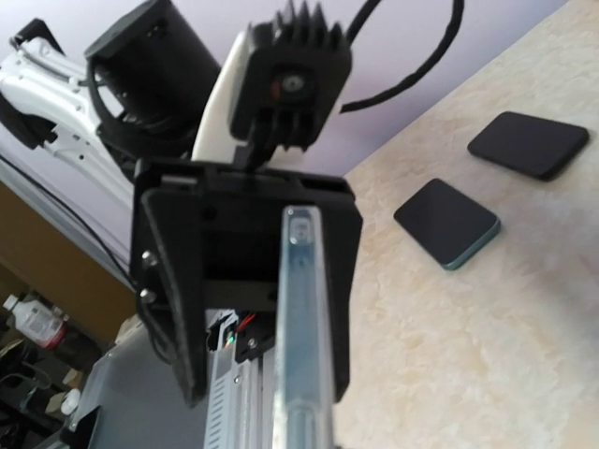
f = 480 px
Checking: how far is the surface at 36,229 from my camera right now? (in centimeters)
154.3 cm
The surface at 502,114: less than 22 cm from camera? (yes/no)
No
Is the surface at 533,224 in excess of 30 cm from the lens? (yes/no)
Yes
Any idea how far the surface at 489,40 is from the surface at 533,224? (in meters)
0.413 m
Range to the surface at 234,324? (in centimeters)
65.9 cm
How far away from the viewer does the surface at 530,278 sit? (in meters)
0.363 m
